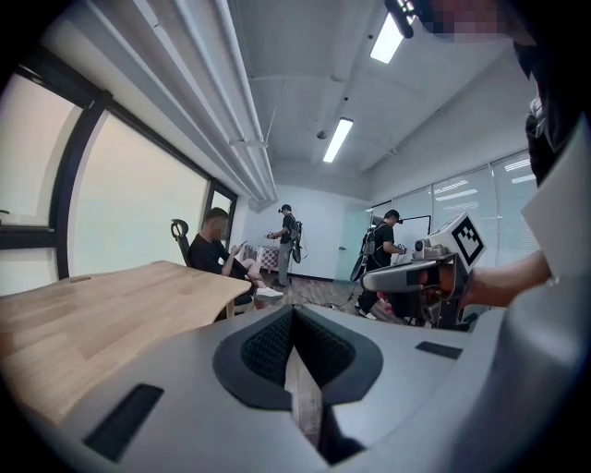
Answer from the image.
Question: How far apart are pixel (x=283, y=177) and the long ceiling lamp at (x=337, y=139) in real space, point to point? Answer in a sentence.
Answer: I'd say 2.03 meters.

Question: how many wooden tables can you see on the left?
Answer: just one

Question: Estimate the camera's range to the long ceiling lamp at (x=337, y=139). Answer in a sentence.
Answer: It's 1.96 meters away.

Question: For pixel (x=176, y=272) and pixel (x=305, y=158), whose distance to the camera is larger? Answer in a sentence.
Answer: Pixel (x=305, y=158) is the farther one.

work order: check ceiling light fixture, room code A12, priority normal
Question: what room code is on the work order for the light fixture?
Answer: A12

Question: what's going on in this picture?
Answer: it's a fisheye view of an office room with a wooden table, big windows, and several people, some wearing backpacks and one holding a gripper device with a black and white marker on it.

